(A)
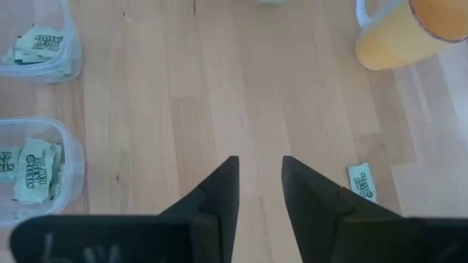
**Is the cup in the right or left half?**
right

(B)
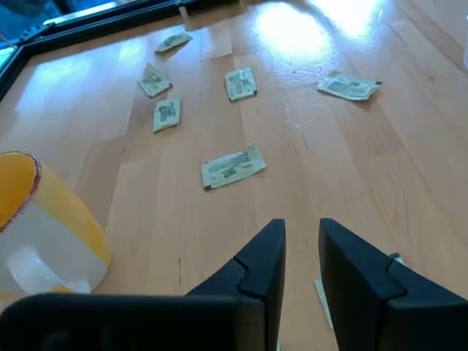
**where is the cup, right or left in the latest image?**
left

